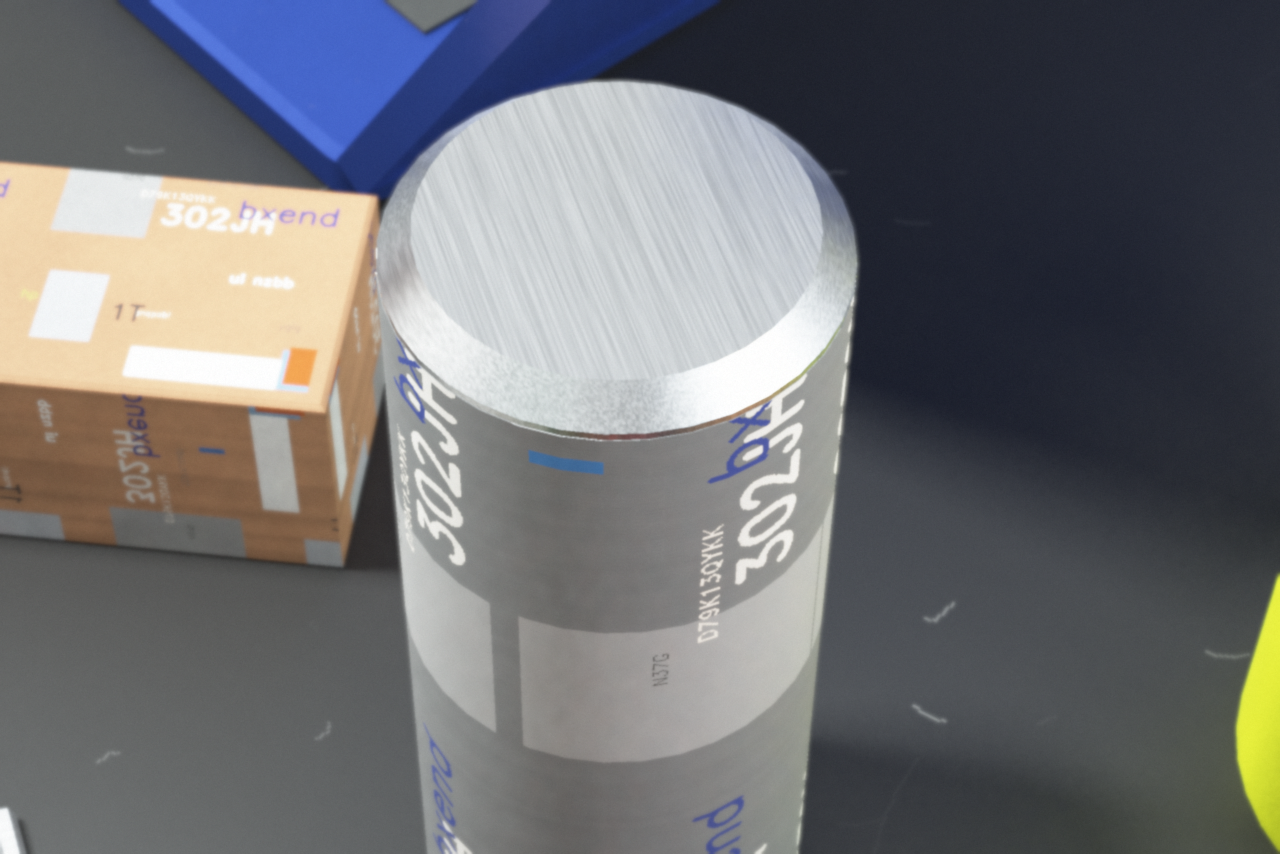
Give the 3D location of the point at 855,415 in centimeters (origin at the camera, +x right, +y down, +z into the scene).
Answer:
(3.5, -0.2, 46.9)

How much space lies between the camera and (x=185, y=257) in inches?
17.17

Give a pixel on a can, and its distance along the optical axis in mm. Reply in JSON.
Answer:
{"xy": [614, 468], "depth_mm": 301}

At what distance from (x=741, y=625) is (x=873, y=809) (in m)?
0.098

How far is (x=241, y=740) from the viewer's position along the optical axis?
42.7 centimetres

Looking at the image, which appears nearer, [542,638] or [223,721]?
[542,638]

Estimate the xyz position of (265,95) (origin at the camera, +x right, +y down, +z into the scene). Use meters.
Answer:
(-0.066, -0.058, 0.500)

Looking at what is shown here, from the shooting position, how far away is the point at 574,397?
0.297 metres

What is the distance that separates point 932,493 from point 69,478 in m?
0.136

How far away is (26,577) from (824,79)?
17.3 cm

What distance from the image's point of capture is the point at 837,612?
443 mm

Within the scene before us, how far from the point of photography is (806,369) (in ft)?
0.997

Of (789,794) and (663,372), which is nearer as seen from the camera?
(663,372)

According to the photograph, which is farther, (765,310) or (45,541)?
(45,541)

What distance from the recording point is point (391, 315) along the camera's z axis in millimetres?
307

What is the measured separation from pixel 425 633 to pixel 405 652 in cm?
9.1

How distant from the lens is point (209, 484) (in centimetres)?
43.4

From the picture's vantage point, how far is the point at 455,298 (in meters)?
0.304
